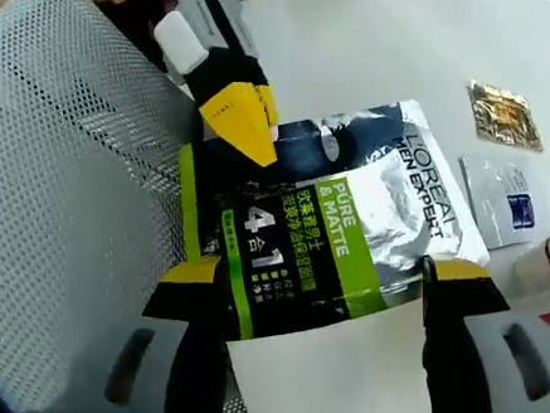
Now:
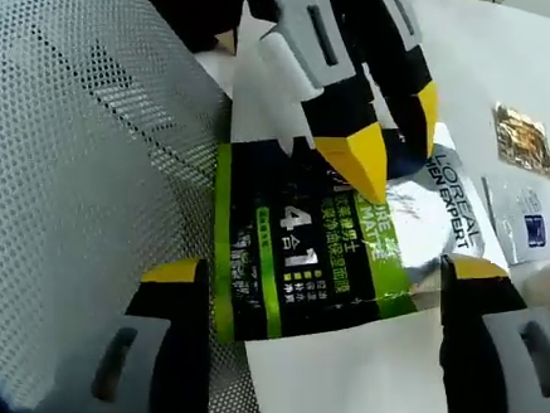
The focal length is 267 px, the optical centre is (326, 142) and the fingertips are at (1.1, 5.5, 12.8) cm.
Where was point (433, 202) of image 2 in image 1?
[403, 189]
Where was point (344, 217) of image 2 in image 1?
[307, 215]
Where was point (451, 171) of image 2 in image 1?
[423, 153]
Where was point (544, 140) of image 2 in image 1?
[527, 113]
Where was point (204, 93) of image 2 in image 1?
[178, 109]
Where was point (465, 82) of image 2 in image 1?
[442, 67]
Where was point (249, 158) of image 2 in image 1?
[211, 160]
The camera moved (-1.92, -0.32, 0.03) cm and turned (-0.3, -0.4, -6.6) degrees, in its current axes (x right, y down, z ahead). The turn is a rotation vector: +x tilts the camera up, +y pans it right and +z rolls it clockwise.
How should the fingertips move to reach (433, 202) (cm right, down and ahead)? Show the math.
In image 1: (403, 189)
Lens distortion: too large to triangulate
Depth by eye ≈ 14.3 cm
Right of the camera ≈ 6.2 cm
Down from the camera ≈ 3.4 cm
Offset = (right, down, depth) - fingertips = (6.2, 3.4, 14.3) - (1.1, 5.5, 12.8) = (5.1, -2.1, 1.5) cm
Between the fingers? no
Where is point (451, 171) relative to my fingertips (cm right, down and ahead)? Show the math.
In image 1: (423, 153)
Lens distortion: too large to triangulate
Depth by eye ≈ 15.7 cm
Right of the camera ≈ 8.0 cm
Down from the camera ≈ 1.9 cm
Offset = (right, down, depth) - fingertips = (8.0, 1.9, 15.7) - (1.1, 5.5, 12.8) = (6.9, -3.6, 2.9) cm
Between the fingers? no
